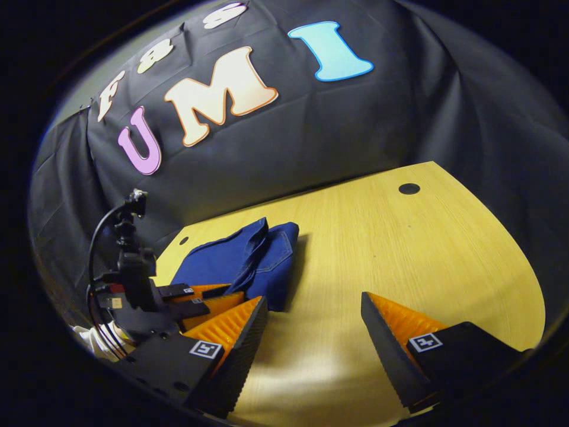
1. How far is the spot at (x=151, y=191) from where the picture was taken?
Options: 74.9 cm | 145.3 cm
74.9 cm
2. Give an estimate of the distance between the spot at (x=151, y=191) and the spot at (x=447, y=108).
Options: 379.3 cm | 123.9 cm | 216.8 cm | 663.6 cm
123.9 cm
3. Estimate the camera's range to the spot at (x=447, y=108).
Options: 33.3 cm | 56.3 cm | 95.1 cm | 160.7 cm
33.3 cm
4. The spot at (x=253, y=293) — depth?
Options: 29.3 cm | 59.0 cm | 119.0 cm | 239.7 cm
29.3 cm
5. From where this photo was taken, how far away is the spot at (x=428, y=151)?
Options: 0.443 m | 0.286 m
0.443 m
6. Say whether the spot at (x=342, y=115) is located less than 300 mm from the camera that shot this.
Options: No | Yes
No
